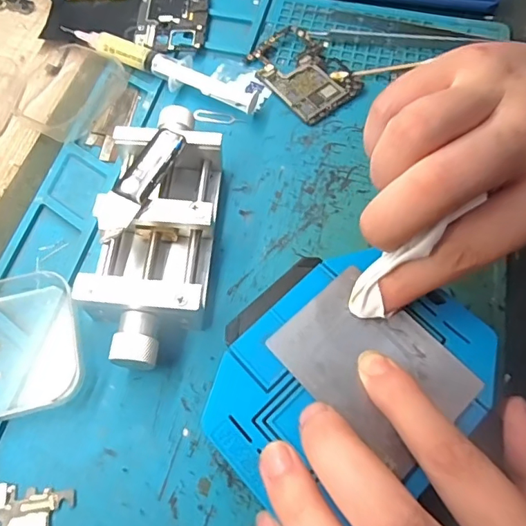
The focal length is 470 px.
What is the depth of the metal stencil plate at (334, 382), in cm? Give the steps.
Edges: (316, 296), (452, 423)
Actual size ≈ 7.6 cm
Size in the image = √((452 − 316)² + (423 − 296)²) = 186 px
Distance from the camera = focal length × actual size / size in the image = 470 × 7.6 / 186 = 19.2 cm
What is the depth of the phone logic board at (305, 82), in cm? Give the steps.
Edges: (266, 39), (339, 108)
Actual size ≈ 6.3 cm
Size in the image = √((339 − 266)² + (108 − 39)²) = 100 px
Distance from the camera = focal length × actual size / size in the image = 470 × 6.3 / 100 = 29.6 cm
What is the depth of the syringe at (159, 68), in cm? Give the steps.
Edges: (73, 32), (259, 104)
Actual size ≈ 12.6 cm
Size in the image = √((259 − 73)² + (104 − 32)²) = 199 px
Distance from the camera = focal length × actual size / size in the image = 470 × 12.6 / 199 = 29.8 cm
